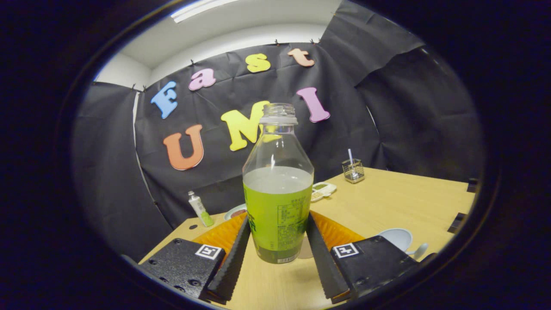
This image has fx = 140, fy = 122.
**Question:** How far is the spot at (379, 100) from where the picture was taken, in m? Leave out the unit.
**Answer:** 0.702

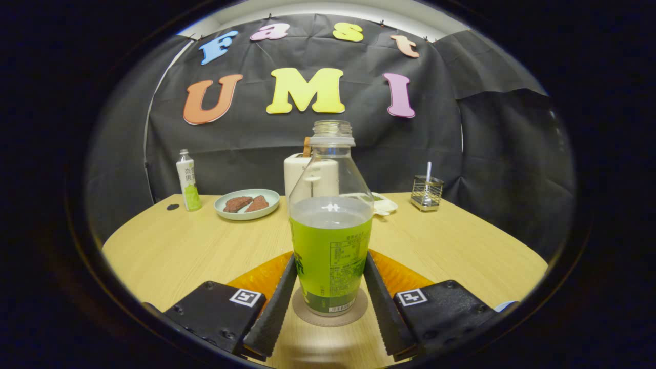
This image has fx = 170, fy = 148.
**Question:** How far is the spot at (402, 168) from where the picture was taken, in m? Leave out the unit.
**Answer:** 0.705

